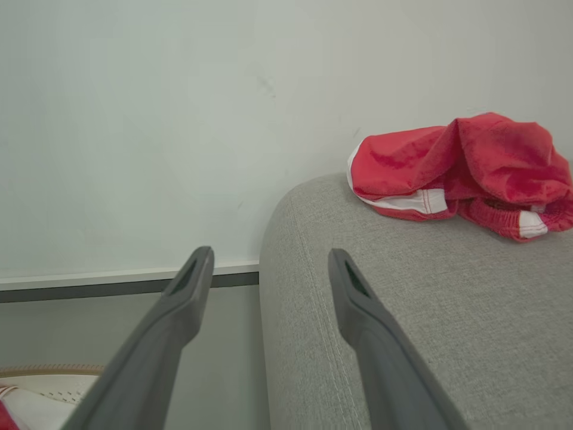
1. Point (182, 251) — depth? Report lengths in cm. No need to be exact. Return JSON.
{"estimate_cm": 60}
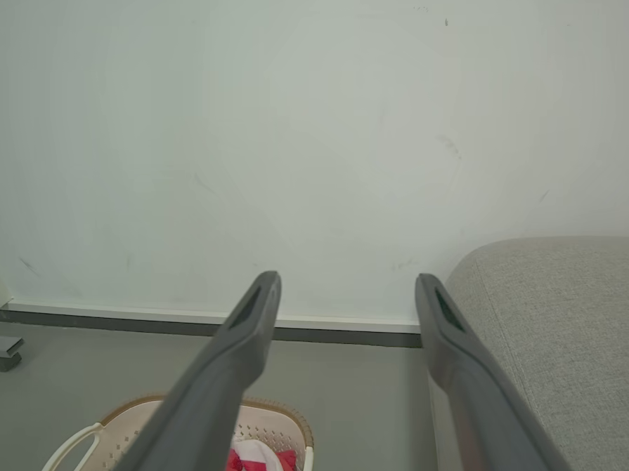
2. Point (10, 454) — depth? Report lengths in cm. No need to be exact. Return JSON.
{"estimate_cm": 59}
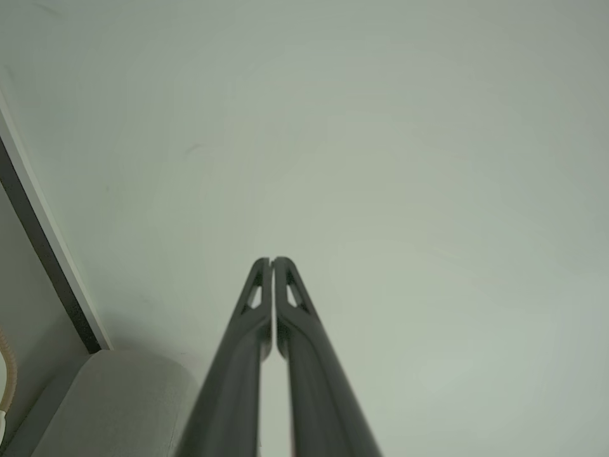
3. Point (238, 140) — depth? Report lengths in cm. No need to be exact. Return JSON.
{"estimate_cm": 53}
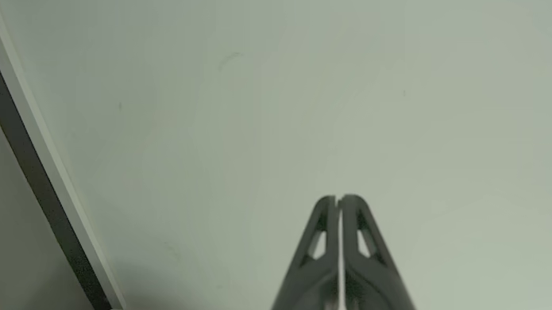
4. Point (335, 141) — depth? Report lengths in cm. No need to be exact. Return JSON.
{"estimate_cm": 60}
